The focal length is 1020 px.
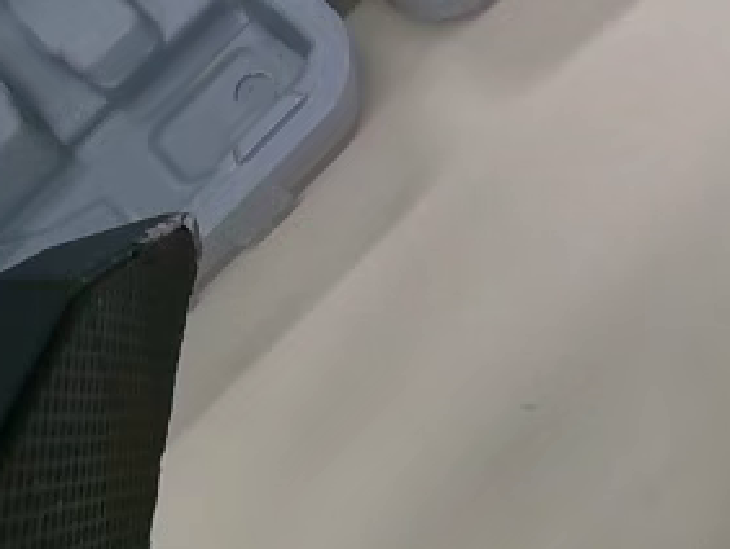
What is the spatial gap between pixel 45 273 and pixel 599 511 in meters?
0.116

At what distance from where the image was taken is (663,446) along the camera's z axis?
0.170 meters

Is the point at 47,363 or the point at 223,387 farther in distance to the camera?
the point at 223,387

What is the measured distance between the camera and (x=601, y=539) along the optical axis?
169 mm

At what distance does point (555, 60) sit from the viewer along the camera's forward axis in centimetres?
18.6

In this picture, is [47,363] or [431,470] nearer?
[47,363]

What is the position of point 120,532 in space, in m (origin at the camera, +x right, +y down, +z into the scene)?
(-0.019, 0.020, 0.083)

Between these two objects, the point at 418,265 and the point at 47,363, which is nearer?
the point at 47,363

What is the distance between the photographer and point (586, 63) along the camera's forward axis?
185mm

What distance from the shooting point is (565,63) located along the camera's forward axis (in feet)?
0.610

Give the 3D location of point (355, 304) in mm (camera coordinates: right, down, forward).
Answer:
(-1, 5, 185)

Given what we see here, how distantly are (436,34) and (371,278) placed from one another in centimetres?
4.9

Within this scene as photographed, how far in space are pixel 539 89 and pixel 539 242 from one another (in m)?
0.029

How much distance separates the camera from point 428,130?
0.619ft

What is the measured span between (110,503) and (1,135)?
0.125m

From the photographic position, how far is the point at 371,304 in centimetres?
18.4

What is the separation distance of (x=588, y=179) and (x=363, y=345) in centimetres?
5.0

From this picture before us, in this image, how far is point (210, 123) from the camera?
0.186 metres

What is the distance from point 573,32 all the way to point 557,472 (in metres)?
0.080

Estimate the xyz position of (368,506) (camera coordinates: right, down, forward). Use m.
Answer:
(0.001, 0.038, 0.177)

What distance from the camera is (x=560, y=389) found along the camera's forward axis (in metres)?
0.175
